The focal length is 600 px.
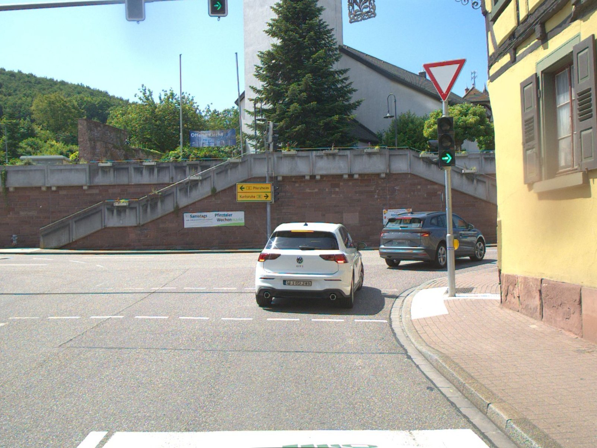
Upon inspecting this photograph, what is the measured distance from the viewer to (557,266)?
25.5ft

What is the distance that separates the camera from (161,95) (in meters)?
56.3

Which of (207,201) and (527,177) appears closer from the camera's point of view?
(527,177)

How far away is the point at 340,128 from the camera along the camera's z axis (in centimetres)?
4003

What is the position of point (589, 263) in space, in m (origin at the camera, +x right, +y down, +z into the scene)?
(3.36, 0.43, 6.96)

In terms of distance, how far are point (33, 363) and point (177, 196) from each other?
28711 mm

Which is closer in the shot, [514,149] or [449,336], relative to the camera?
[449,336]

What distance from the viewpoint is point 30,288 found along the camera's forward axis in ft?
46.0

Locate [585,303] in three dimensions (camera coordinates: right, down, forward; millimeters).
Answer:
(3303, 874, 6942)

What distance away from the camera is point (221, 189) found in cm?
3491

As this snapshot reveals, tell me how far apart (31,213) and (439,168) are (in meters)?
25.0

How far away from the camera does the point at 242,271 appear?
17677 millimetres

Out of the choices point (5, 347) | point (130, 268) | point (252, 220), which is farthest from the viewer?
point (252, 220)

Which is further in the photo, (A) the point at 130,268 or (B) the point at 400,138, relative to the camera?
(B) the point at 400,138

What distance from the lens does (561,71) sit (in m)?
7.82

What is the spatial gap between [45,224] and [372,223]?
2022 cm

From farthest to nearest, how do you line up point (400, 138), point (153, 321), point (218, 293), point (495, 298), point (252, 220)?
1. point (400, 138)
2. point (252, 220)
3. point (218, 293)
4. point (495, 298)
5. point (153, 321)

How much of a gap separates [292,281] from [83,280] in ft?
25.7

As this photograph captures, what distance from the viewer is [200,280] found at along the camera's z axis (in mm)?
15360

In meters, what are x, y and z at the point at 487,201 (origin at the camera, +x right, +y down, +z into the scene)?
(11.09, -1.25, 35.38)

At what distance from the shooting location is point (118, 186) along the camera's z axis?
123 feet

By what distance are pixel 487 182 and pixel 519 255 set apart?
27604 mm

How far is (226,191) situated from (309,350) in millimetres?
27684
